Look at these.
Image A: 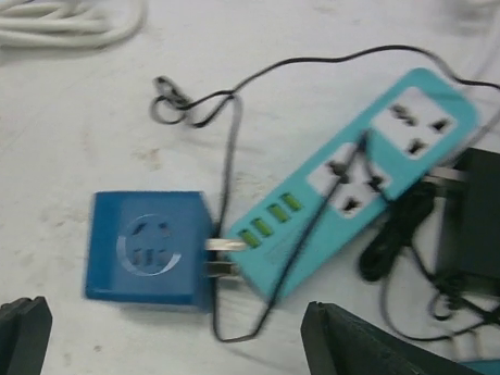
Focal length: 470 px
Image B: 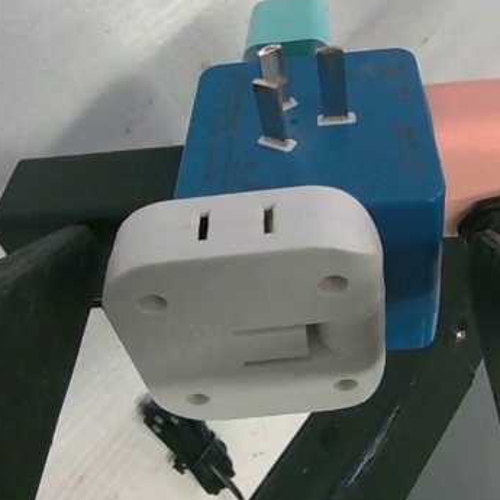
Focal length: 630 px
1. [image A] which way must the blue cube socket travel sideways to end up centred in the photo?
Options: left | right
right
